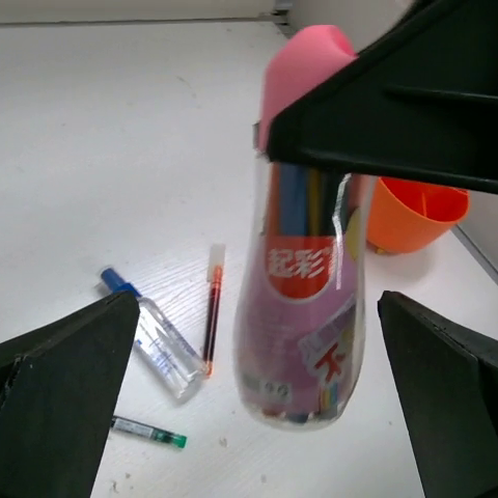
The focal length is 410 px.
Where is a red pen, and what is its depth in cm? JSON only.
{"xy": [216, 259], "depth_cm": 43.1}
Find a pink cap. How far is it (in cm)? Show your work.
Location: (317, 51)
Opposite edges: (261, 111), (341, 30)
Size in pixels = √((341 − 261)² + (111 − 30)²) = 114 px
Actual size ≈ 3.5 cm
Depth = focal length × actual size ÷ size in pixels = 410 × 3.5 ÷ 114 = 12.6 cm
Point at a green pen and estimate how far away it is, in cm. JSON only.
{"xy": [121, 424], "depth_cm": 31.6}
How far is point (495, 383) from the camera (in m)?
0.07
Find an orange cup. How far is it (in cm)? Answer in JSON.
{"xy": [412, 213], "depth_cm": 44.5}
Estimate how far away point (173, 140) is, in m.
0.49
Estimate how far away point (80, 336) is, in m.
0.11
